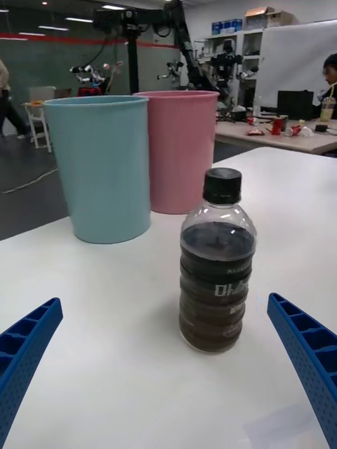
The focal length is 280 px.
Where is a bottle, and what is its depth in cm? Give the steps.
Location: (215, 262)
Edges: (180, 260), (251, 261)
Span in pixels = √((251 − 180)² + (261 − 260)²) = 71 px
True span ≈ 6.3 cm
Distance = focal length × true span / span in pixels = 280 × 6.3 / 71 = 24.8 cm
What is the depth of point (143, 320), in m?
0.32
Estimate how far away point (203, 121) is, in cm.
48.8
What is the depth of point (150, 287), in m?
0.37
